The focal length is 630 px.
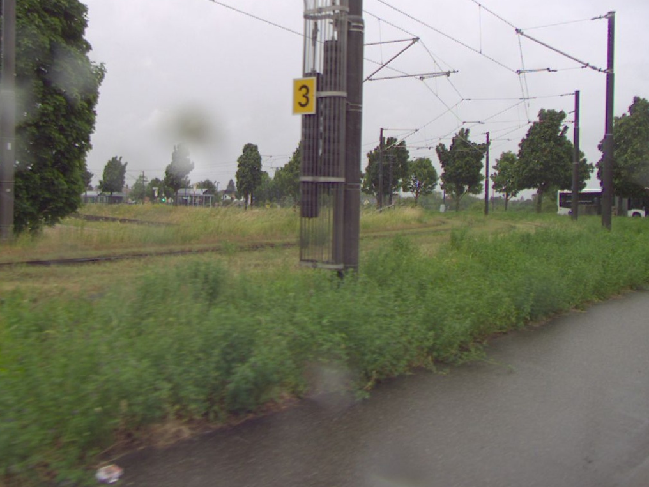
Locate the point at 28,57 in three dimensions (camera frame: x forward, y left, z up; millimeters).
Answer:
(16061, 8095, 4894)

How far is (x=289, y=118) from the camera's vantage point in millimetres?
7172

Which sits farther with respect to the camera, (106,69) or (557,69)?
(557,69)

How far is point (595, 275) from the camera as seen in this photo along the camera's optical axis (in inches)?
374

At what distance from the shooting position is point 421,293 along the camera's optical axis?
7309 millimetres

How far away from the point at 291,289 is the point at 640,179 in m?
49.4

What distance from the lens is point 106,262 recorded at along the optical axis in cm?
1009

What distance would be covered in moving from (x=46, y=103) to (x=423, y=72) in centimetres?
1394

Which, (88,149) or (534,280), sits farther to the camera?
(88,149)

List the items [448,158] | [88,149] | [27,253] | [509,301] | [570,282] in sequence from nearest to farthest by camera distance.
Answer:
1. [509,301]
2. [570,282]
3. [27,253]
4. [88,149]
5. [448,158]

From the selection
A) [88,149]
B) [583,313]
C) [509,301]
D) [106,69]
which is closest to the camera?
[509,301]

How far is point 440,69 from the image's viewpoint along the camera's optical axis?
24.2 metres

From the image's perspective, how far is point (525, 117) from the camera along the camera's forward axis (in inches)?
1461

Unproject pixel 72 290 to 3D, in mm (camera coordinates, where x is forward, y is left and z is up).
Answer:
(6612, 2746, -507)

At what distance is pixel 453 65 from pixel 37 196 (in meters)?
15.4

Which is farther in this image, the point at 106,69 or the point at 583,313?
the point at 106,69

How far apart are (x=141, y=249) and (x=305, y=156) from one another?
5557 cm

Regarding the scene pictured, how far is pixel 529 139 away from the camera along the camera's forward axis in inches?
2449

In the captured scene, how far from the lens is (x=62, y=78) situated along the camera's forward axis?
1717cm

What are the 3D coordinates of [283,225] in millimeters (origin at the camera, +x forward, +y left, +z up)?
(20774, 1375, 561)

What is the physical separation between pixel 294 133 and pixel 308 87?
1.73 feet

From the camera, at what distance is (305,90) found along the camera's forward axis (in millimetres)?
7097

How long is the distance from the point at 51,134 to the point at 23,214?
2381 millimetres
